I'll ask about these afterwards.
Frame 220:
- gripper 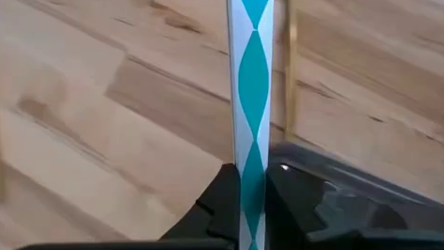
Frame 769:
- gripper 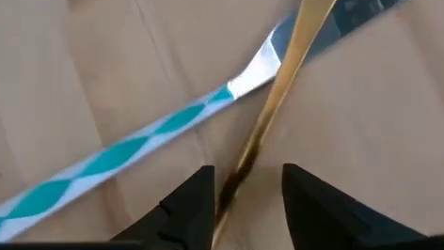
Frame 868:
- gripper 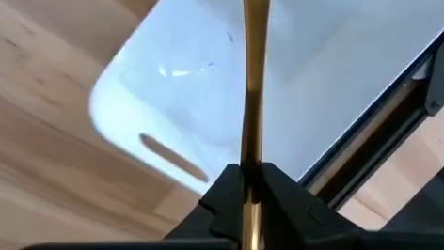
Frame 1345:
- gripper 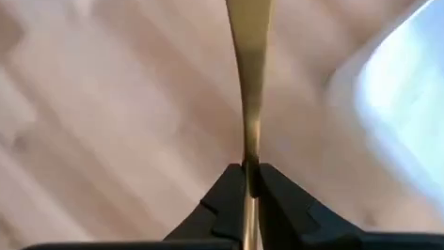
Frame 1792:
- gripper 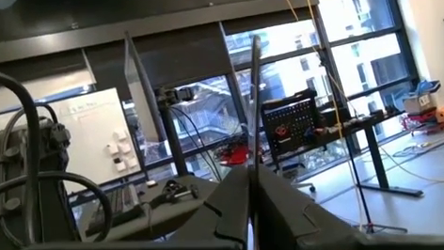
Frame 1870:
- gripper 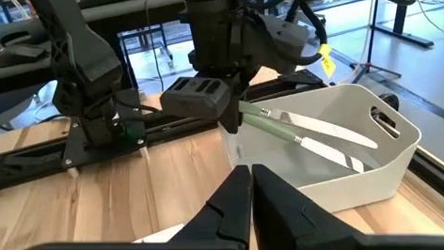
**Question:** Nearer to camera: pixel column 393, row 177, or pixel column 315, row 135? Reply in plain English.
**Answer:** In the comparison between pixel column 393, row 177 and pixel column 315, row 135, the closer to the camera is pixel column 393, row 177.

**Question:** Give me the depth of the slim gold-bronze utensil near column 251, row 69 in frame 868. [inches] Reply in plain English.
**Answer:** The camera sees the slim gold-bronze utensil near column 251, row 69 in frame 868 at a depth of 3.8 in.

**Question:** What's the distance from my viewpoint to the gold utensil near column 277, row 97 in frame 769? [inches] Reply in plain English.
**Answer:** From where the picture was taken, the gold utensil near column 277, row 97 in frame 769 is about 4.3 in away.

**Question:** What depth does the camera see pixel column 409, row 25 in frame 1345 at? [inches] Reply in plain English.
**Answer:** The z-distance from the camera to pixel column 409, row 25 in frame 1345 is 9.4 in.

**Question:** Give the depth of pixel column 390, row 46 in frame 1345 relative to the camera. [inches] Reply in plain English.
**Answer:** The camera is separated from pixel column 390, row 46 in frame 1345 by 9.4 in.

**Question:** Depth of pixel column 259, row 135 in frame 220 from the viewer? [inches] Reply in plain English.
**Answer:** The distance from the camera to pixel column 259, row 135 in frame 220 is 3.6 in.

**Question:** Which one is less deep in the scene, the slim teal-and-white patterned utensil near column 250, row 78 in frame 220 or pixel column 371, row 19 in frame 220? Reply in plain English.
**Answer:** Depth-wise, of the slim teal-and-white patterned utensil near column 250, row 78 in frame 220 and pixel column 371, row 19 in frame 220, the nearer is the slim teal-and-white patterned utensil near column 250, row 78 in frame 220.

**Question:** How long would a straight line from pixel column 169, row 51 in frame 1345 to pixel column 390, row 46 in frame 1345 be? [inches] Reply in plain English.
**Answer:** A straight line from pixel column 169, row 51 in frame 1345 to pixel column 390, row 46 in frame 1345 would be 6.9 in long.

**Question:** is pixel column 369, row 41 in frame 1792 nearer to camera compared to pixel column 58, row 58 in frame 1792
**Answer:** No

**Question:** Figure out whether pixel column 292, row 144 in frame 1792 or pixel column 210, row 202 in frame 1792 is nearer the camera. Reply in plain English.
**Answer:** Comparing how far pixel column 210, row 202 in frame 1792 and pixel column 292, row 144 in frame 1792 are from the camera, the nearer is pixel column 210, row 202 in frame 1792.

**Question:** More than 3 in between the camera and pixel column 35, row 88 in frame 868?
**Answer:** Yes

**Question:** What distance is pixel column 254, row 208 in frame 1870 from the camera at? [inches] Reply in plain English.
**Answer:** The distance between the camera and pixel column 254, row 208 in frame 1870 comes out to 3.4 in.

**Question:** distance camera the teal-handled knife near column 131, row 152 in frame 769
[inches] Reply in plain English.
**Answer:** The photo places the teal-handled knife near column 131, row 152 in frame 769 at a depth of 4.5 in.

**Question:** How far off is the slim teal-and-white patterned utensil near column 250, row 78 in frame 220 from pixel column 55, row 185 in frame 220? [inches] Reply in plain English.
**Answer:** Pixel column 55, row 185 in frame 220 and the slim teal-and-white patterned utensil near column 250, row 78 in frame 220 sit about 8.7 in from each other.

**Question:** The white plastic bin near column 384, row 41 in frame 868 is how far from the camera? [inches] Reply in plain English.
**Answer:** The white plastic bin near column 384, row 41 in frame 868 is at a depth of 8.3 in.

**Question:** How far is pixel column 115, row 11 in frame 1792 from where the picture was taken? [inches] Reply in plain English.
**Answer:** The camera is separated from pixel column 115, row 11 in frame 1792 by 127.8 in.

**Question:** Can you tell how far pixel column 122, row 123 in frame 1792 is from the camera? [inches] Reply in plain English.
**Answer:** The photo places pixel column 122, row 123 in frame 1792 at a depth of 109.5 in.

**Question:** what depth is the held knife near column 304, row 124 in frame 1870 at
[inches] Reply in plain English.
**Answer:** The photo places the held knife near column 304, row 124 in frame 1870 at a depth of 14.2 in.

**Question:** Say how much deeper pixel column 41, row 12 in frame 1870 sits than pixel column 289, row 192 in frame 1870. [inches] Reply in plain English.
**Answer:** Pixel column 41, row 12 in frame 1870 sits deeper in the scene than pixel column 289, row 192 in frame 1870, by 10.8 in.

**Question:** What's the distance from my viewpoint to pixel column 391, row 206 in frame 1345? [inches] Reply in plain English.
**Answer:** The distance between the camera and pixel column 391, row 206 in frame 1345 comes out to 10.0 in.

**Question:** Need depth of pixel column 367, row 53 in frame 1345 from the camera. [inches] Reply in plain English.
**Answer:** Measured from the camera, pixel column 367, row 53 in frame 1345 is 9.5 in away.

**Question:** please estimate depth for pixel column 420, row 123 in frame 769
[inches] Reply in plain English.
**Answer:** The camera sees pixel column 420, row 123 in frame 769 at a depth of 4.0 in.

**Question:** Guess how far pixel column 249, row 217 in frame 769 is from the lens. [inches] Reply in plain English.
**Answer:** The distance from the camera to pixel column 249, row 217 in frame 769 is 4.4 in.

